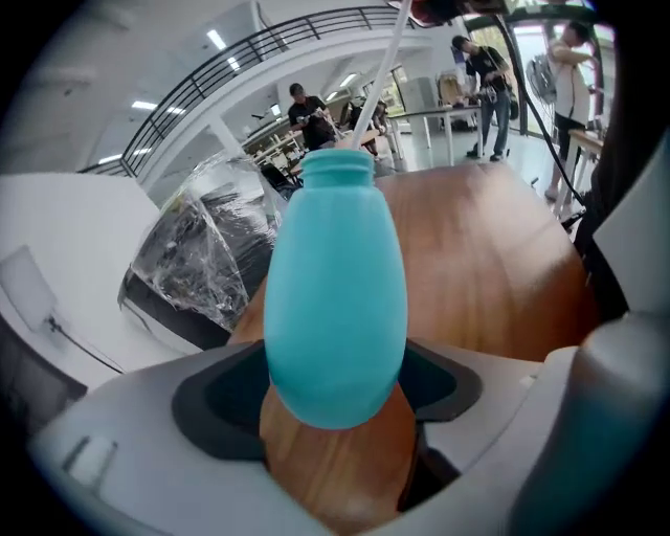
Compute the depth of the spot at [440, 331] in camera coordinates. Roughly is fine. Around 0.15 meters.
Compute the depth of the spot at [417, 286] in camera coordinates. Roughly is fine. Around 0.19 meters.
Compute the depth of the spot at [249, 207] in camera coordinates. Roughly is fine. Around 0.44 meters.
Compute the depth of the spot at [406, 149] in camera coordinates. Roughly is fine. Around 2.67 meters.
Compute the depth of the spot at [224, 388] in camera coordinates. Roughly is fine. Around 0.04 meters.
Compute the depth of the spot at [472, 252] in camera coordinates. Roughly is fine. Around 0.18 meters.
